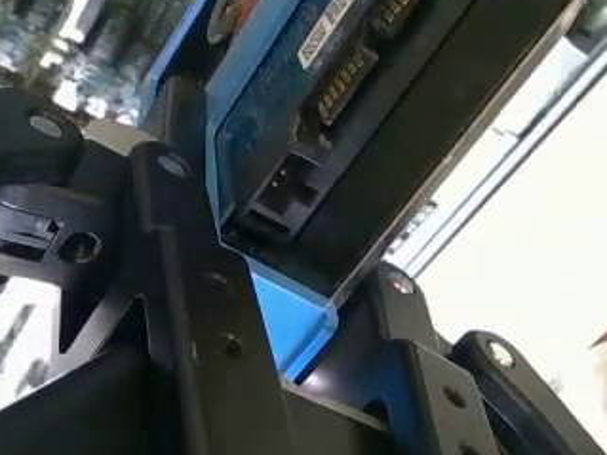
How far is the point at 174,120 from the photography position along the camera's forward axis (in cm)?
13.4

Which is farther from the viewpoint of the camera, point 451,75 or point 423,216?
point 423,216

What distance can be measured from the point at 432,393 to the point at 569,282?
0.539 metres

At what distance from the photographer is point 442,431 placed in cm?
8.9

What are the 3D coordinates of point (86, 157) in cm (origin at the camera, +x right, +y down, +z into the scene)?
(-3.2, -1.0, 10.7)

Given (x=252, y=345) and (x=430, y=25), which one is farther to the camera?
(x=430, y=25)

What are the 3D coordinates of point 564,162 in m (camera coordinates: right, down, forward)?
(0.178, -0.045, 0.536)

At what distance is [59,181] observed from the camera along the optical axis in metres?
0.101

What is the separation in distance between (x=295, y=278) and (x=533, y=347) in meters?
0.555

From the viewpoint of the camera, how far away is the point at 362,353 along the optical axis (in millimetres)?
110

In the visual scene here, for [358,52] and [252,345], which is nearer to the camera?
[252,345]

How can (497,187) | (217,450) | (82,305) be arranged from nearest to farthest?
(217,450)
(82,305)
(497,187)

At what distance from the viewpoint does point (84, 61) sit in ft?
1.405

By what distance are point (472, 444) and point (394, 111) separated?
1.86 inches

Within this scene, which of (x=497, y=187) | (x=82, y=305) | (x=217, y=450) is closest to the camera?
(x=217, y=450)

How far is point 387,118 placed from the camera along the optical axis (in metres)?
0.112

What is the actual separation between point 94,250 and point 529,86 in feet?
0.822

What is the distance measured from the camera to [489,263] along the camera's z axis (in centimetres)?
58.0

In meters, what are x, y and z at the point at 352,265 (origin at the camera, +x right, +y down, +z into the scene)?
(0.007, 0.006, 0.119)

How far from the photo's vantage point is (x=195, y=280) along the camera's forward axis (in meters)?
0.088

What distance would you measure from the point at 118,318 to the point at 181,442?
2.9 centimetres

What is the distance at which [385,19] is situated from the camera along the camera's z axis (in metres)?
0.108

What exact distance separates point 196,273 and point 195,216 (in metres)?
0.013
